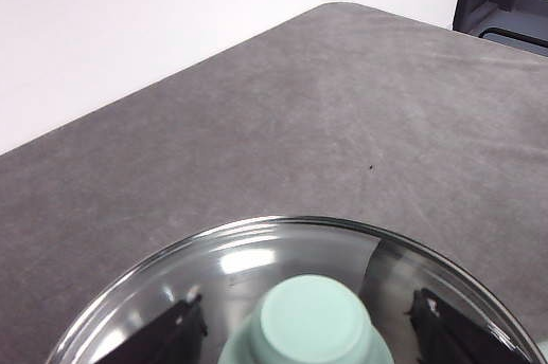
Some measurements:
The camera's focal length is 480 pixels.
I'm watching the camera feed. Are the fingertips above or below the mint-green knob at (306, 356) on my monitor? above
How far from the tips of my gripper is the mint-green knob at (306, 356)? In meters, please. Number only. 0.014
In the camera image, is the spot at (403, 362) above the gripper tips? no
